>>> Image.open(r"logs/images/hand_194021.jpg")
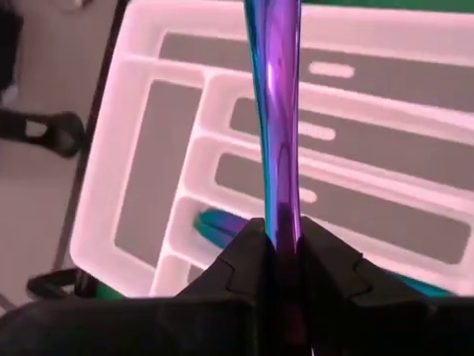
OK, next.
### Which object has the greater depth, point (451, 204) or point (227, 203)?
point (227, 203)

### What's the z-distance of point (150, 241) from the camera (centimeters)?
36.9 cm

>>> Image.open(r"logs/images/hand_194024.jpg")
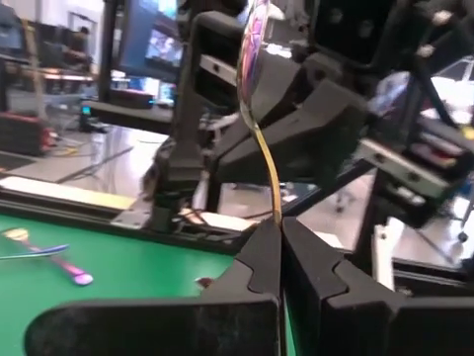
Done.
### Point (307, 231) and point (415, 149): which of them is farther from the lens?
point (415, 149)

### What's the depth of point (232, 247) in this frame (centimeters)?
55.5 cm

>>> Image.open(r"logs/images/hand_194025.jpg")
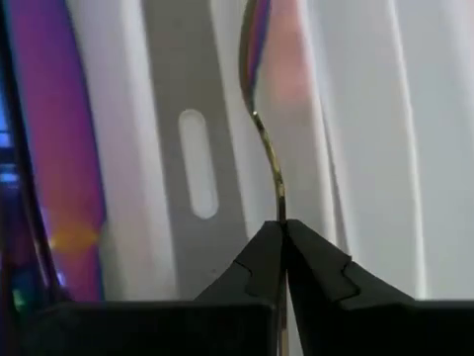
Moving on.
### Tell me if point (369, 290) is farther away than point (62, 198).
no

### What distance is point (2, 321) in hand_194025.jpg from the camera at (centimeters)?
8.4 cm

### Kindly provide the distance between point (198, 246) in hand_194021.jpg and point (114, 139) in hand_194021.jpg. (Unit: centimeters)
16.1 cm

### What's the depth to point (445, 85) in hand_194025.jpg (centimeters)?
17.7 cm

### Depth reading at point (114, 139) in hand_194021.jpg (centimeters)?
37.2 cm

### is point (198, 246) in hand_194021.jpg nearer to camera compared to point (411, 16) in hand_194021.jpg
no

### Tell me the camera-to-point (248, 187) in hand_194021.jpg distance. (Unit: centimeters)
31.0 cm

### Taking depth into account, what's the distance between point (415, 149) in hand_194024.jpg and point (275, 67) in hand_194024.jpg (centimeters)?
8.9 cm

